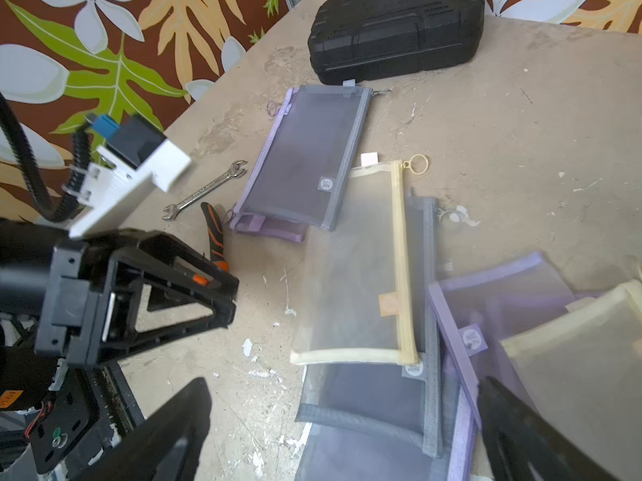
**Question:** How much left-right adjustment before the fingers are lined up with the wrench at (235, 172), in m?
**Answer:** 0.171 meters left

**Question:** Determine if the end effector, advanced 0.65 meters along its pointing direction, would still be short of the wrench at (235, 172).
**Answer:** nope

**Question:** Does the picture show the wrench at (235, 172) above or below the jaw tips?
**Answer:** above

